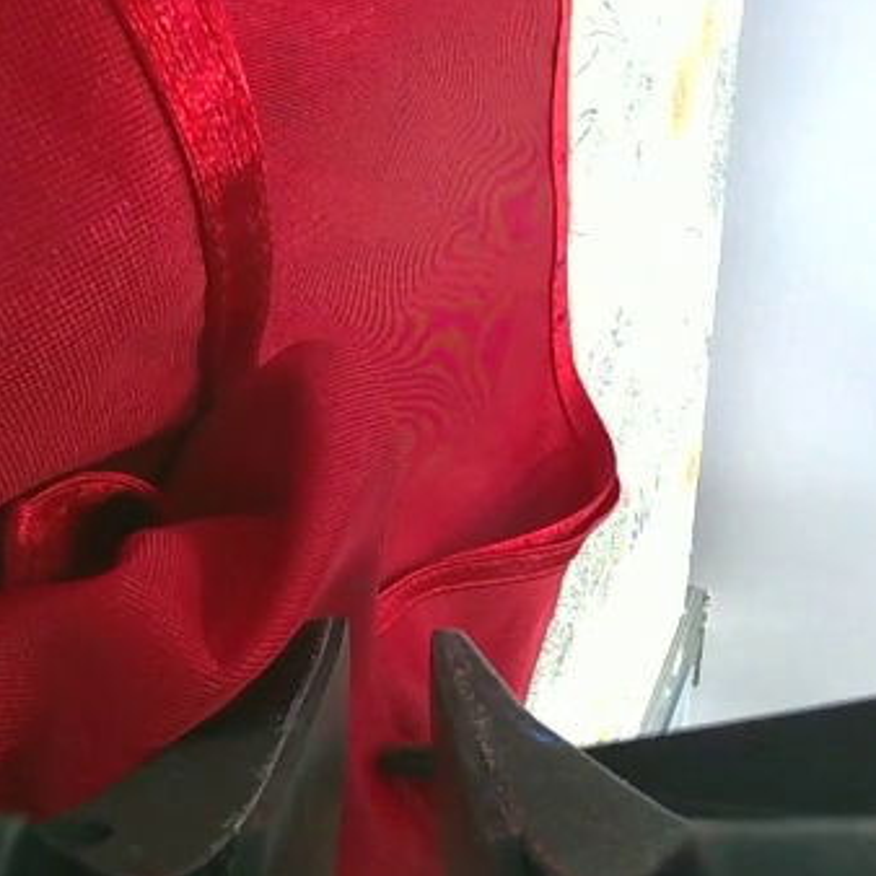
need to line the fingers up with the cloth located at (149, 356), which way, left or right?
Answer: Left!
